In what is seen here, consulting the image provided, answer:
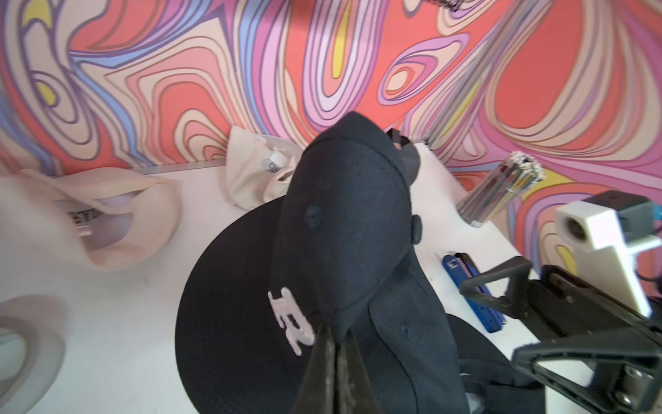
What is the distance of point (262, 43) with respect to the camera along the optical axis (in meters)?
0.420

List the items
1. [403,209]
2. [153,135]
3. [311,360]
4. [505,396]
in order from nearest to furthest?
1. [311,360]
2. [403,209]
3. [505,396]
4. [153,135]

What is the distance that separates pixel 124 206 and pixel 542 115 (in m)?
0.934

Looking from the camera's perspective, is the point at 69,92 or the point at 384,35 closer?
the point at 69,92

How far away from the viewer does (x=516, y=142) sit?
652mm

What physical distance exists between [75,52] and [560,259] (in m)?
1.058

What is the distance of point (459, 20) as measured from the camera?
1.864ft

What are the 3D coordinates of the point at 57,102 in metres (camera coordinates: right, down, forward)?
(-0.418, -0.143, 0.351)

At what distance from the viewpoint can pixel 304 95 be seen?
532 millimetres

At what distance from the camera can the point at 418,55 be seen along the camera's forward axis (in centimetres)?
59.1

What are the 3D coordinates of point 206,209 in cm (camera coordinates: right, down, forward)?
(-24.0, 1.2, 43.9)

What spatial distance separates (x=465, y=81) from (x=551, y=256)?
1.743 feet

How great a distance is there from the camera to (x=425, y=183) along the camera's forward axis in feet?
2.274

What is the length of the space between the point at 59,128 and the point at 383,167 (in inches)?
21.63

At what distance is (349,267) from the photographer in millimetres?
84

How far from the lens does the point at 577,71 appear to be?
20.78 inches

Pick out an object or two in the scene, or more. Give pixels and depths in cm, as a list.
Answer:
- dark navy cotton baseball cap [343,222]: 8.6 cm

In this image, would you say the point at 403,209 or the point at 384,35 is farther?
the point at 384,35
